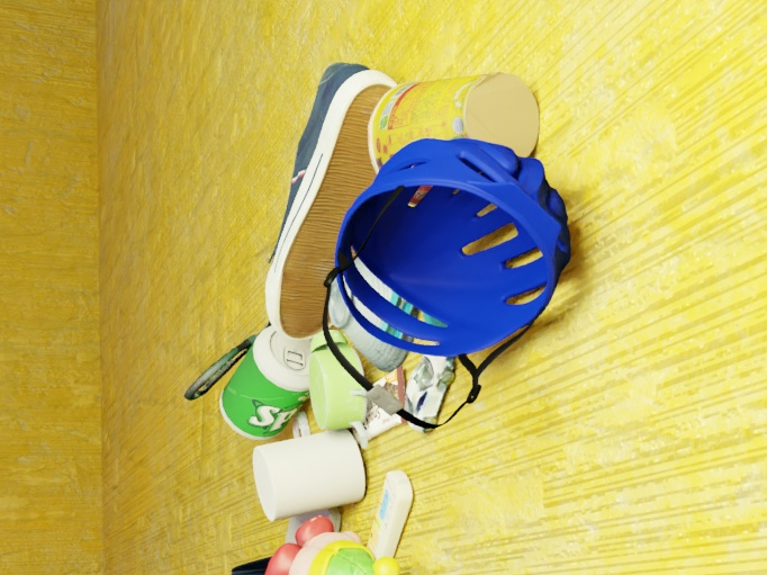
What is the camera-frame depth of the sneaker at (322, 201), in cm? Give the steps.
Edges: (362, 65), (285, 334)
Actual size parallel to the image plane: about 28.8 cm
Size in the image = sqrt((362 - 285)^2 + (334 - 65)^2) = 280 px
Focal length: about 1030 px
Depth = focal length * actual size / size in the image = 1030 * 28.8 / 280 = 105.9 cm
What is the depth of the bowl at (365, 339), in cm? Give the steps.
Edges: (380, 281), (380, 370)
Actual size parallel to the image plane: about 8.7 cm
Size in the image = 370 - 281 = 89 px
Depth = focal length * actual size / size in the image = 1030 * 8.7 / 89 = 100.7 cm
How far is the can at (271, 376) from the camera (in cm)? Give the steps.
Edges: (309, 338), (249, 439)
Actual size parallel to the image plane: about 13.8 cm
Size in the image = sqrt((309 - 249)^2 + (439 - 338)^2) = 117 px
Depth = focal length * actual size / size in the image = 1030 * 13.8 / 117 = 121.5 cm
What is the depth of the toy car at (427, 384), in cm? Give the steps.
Edges: (439, 356), (414, 415)
Actual size parallel to the image plane: about 5.7 cm
Size in the image = sqrt((439 - 414)^2 + (415 - 356)^2) = 64 px
Depth = focal length * actual size / size in the image = 1030 * 5.7 / 64 = 91.7 cm
